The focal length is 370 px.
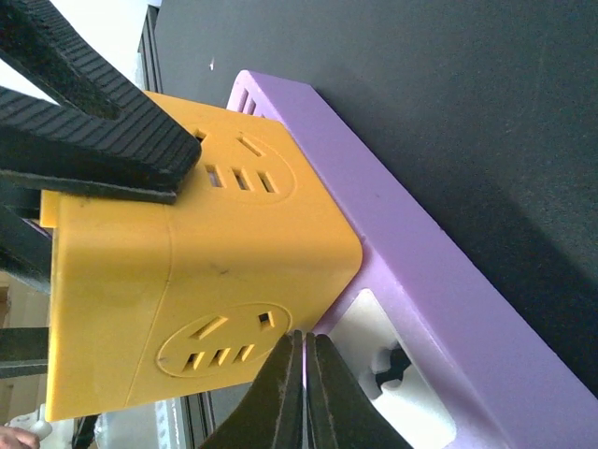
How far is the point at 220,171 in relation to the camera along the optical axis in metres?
0.09

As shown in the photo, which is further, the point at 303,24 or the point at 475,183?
the point at 303,24

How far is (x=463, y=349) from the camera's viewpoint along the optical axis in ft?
0.22

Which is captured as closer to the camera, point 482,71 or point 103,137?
point 103,137

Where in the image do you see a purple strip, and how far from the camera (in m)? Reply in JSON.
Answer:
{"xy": [439, 282], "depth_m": 0.082}

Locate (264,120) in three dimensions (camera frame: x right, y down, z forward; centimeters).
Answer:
(-1.0, -3.4, 11.9)

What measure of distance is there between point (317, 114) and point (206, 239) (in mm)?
83

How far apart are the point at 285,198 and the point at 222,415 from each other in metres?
0.18

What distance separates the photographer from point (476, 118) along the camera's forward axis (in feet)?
0.32

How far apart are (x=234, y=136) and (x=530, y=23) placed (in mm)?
78

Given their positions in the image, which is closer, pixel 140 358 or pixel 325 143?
pixel 140 358

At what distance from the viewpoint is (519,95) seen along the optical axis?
88 mm

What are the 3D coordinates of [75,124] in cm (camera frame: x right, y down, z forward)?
(-3.8, -1.7, 6.2)

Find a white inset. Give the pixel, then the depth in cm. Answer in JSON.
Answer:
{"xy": [411, 412], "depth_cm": 7.5}

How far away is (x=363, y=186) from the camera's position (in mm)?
105

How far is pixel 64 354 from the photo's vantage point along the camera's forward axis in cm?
7.1

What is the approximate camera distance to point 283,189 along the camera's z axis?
0.09 meters

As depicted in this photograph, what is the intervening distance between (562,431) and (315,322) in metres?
0.06

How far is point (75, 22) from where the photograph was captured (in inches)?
20.80
